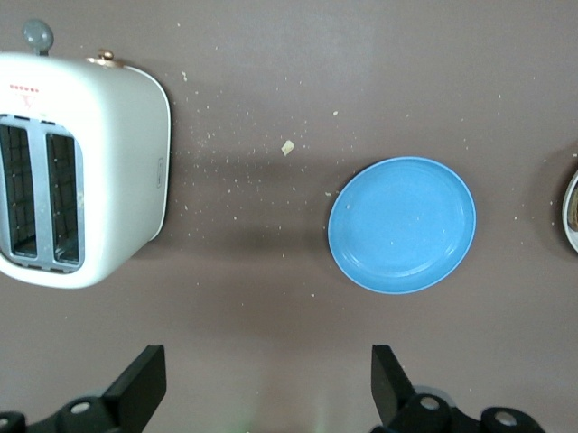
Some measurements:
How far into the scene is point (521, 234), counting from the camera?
About 0.495m.
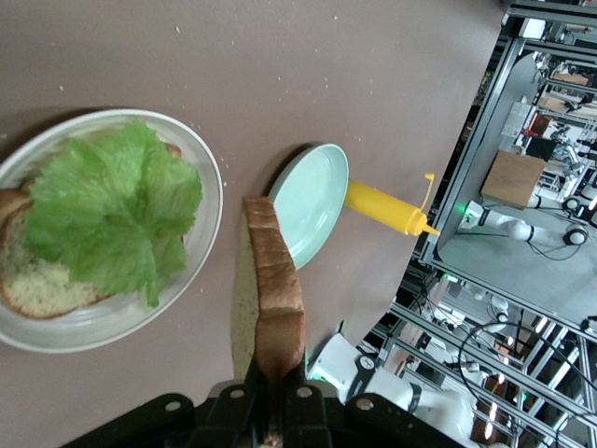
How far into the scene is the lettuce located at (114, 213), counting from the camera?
About 0.264m.
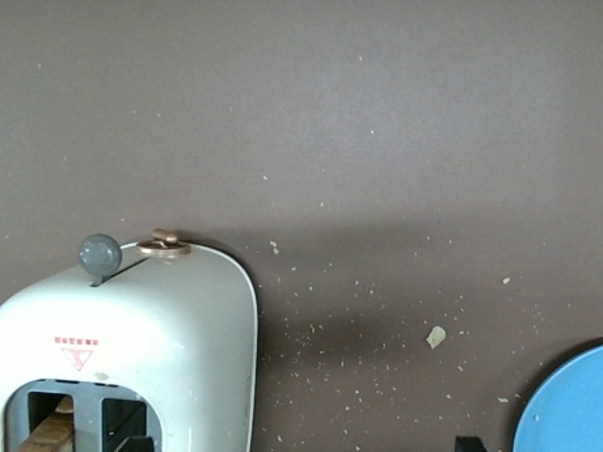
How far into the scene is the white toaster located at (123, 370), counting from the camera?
About 0.275m.
